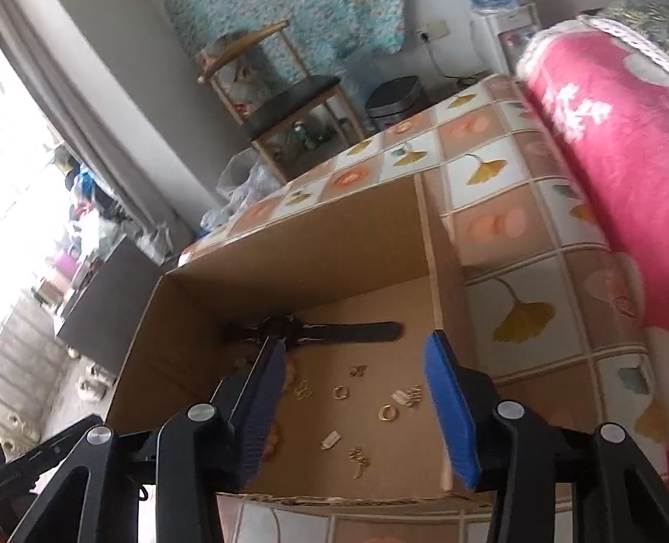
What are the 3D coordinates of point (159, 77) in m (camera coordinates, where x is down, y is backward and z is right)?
(-0.935, -1.432, -0.875)

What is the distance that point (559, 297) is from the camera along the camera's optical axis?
23.6 centimetres

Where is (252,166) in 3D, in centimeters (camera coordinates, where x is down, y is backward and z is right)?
(-52.3, -171.9, -41.4)

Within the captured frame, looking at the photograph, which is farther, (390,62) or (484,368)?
(390,62)

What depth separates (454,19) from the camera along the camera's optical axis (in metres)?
1.347

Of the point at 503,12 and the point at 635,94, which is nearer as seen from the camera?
the point at 635,94

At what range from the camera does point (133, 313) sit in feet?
4.595

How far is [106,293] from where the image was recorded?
4.251 ft

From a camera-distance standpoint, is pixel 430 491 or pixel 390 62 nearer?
pixel 430 491

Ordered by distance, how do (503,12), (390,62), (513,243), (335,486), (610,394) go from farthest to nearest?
(390,62) > (503,12) > (513,243) > (335,486) > (610,394)

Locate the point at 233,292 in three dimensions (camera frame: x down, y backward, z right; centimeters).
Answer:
(2.3, -37.9, -10.9)

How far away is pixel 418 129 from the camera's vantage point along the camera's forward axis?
516 millimetres

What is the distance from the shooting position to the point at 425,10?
4.395 feet

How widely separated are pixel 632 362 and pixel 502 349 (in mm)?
102

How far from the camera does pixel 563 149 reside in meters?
0.366

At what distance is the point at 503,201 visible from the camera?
0.327 metres

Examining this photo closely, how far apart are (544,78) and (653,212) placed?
12.39 inches

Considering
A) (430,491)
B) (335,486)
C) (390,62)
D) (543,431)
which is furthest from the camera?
(390,62)

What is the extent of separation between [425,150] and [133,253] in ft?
4.336

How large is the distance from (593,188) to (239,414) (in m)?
0.386

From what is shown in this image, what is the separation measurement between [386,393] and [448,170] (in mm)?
279

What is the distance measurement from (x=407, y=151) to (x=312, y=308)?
27.6 cm

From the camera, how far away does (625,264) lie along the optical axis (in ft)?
0.790
